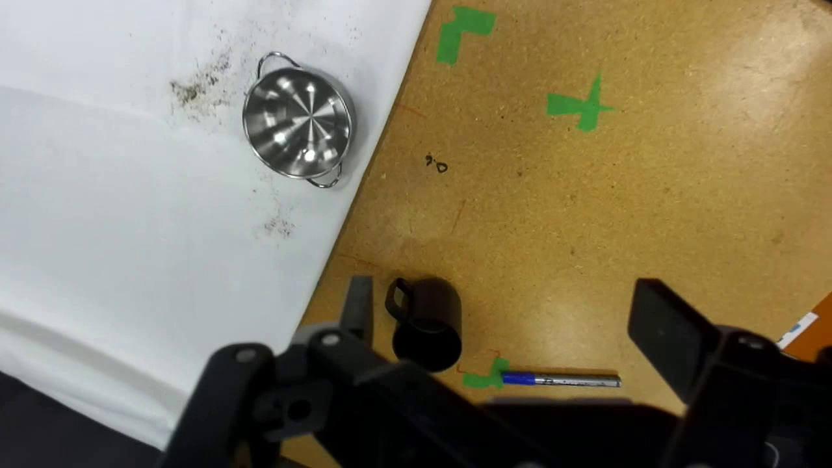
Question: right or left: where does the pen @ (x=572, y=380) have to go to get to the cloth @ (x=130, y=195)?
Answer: left

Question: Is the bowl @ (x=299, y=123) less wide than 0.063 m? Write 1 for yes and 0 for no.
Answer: 0

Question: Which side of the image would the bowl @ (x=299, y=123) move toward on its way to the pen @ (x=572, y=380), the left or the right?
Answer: right

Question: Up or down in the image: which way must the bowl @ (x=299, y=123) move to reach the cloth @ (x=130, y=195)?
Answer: down

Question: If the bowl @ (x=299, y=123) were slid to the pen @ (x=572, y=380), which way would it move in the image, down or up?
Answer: down

